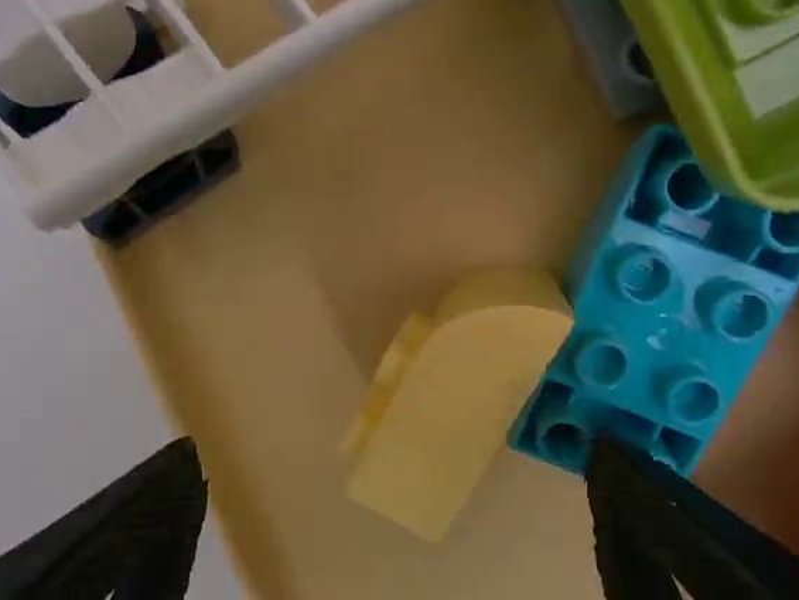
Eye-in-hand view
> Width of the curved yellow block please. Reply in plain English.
Something like 1.0 in.
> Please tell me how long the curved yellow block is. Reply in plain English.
2.2 in.
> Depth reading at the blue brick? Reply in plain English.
I'd estimate 3.8 in.
